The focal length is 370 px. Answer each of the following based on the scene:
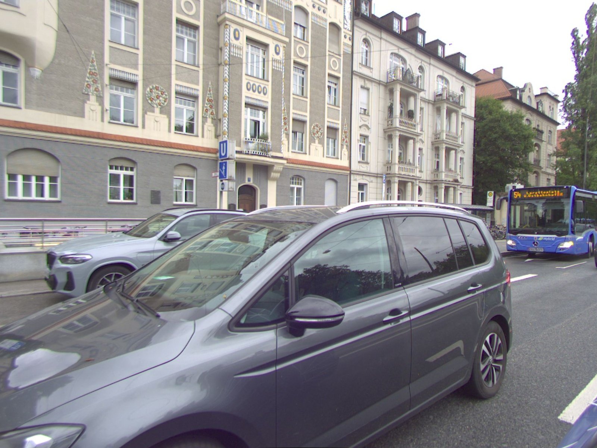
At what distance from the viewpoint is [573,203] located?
46.2ft

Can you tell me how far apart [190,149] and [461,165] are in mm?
28297

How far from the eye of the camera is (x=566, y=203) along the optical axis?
14428 millimetres

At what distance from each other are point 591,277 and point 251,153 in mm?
16979

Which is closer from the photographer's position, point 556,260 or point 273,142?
point 556,260

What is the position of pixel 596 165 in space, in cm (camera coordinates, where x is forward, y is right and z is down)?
(4430, 3627, -687)

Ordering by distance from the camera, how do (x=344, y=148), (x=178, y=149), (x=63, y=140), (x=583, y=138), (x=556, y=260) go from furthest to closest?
(x=583, y=138), (x=344, y=148), (x=178, y=149), (x=63, y=140), (x=556, y=260)

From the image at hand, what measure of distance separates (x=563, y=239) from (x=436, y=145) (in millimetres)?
23455

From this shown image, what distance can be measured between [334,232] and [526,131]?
44427mm

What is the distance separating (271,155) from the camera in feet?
74.6

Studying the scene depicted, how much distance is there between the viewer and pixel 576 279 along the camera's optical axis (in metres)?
9.53

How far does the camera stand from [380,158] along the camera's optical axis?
102 ft

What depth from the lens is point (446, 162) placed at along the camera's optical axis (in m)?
35.5

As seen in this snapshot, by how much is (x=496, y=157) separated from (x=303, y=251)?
141 ft

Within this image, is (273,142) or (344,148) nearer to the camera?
(273,142)

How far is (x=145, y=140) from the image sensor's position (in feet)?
61.8

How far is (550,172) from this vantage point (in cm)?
5802

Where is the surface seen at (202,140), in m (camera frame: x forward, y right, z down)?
(20.91, -5.38, -4.51)

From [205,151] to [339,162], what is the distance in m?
11.0

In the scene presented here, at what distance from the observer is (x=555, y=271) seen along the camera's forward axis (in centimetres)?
1079

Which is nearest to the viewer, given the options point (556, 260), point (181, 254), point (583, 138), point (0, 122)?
point (181, 254)

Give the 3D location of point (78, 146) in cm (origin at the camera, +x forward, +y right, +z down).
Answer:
(1718, -1008, -342)

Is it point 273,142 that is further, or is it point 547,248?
point 273,142
